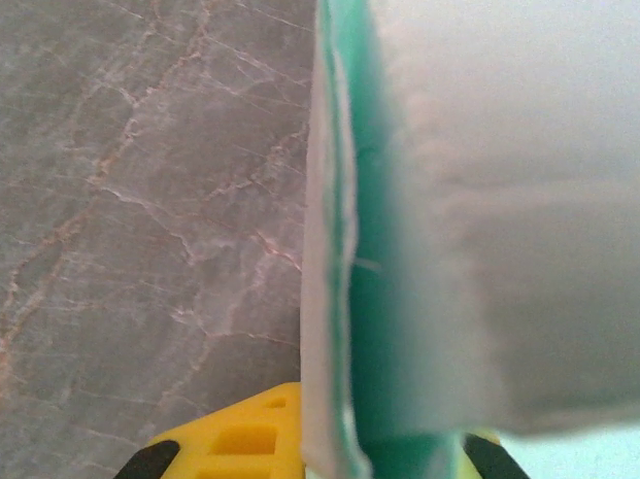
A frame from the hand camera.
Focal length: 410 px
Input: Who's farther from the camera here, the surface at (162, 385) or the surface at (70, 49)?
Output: the surface at (70, 49)
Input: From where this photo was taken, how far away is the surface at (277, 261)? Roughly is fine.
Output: 129 mm
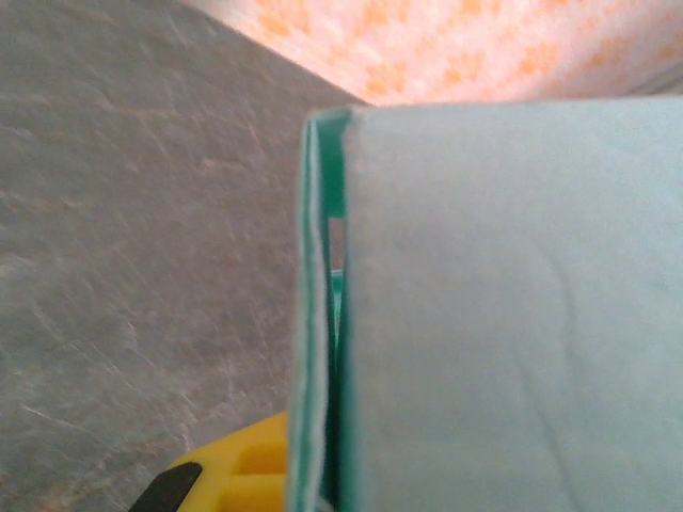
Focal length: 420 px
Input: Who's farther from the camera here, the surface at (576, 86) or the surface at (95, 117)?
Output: the surface at (576, 86)
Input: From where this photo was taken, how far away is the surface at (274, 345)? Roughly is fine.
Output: 271 mm
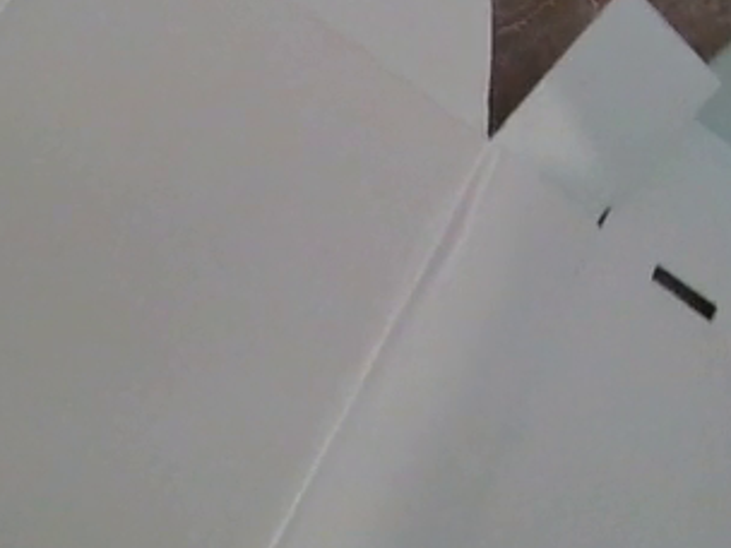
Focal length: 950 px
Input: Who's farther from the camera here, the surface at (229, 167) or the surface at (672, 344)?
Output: the surface at (672, 344)
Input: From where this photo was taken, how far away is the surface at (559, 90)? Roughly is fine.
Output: 228 mm
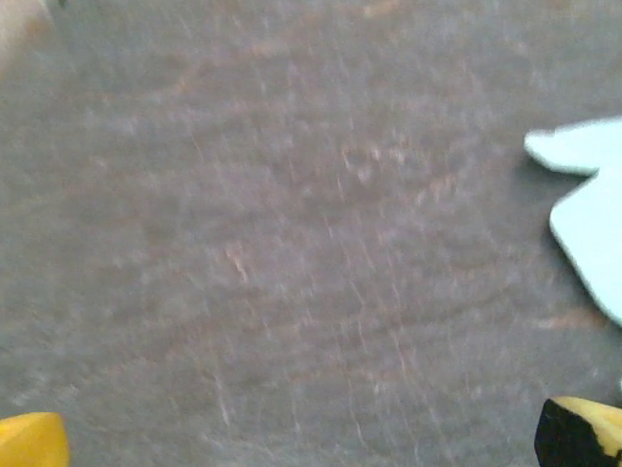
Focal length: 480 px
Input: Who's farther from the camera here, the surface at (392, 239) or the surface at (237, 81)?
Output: the surface at (237, 81)
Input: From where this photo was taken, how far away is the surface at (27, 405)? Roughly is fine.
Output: 191 mm
